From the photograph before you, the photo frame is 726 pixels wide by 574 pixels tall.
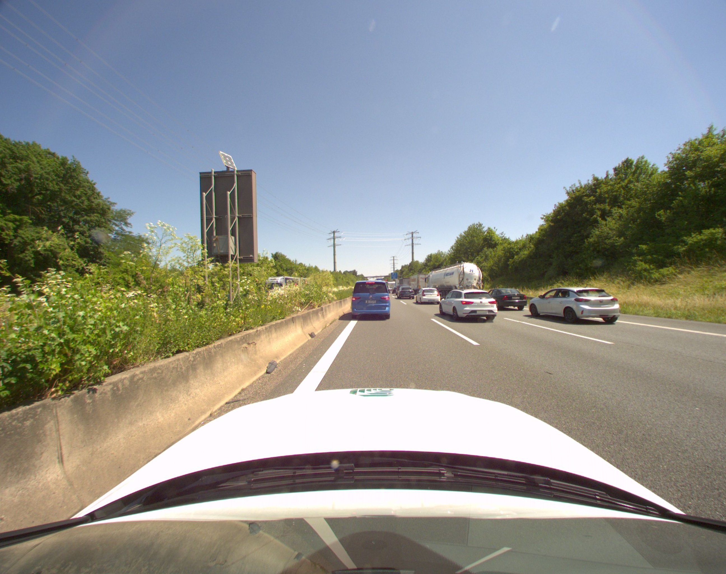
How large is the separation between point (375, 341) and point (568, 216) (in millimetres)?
31354

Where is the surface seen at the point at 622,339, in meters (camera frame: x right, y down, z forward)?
(6.97, 1.47, 7.45)

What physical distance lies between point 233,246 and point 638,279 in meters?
26.6

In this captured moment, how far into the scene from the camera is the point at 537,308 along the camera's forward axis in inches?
524

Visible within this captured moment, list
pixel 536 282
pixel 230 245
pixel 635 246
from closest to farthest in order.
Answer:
pixel 230 245
pixel 635 246
pixel 536 282

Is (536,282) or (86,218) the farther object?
(86,218)

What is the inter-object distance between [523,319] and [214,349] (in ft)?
41.8

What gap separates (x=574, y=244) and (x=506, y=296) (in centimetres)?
1752

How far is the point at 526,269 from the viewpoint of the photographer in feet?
117

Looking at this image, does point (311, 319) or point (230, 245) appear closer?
point (230, 245)

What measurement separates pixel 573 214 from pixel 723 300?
19.7 metres

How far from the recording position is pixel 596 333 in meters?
8.49

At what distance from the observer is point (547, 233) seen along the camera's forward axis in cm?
3167

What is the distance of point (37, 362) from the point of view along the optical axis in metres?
1.80

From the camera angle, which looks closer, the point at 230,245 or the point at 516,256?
the point at 230,245

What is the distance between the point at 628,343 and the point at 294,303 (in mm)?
9183

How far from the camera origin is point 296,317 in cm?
745

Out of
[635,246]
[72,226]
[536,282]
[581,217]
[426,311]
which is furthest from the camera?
[72,226]

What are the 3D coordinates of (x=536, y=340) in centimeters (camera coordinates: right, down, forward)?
(470, 151, 758)

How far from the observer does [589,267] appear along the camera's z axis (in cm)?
2538

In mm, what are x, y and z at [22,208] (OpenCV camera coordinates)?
(-39652, -8660, 31161)

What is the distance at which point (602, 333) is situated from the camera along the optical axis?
840cm

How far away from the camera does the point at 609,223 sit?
78.9 feet
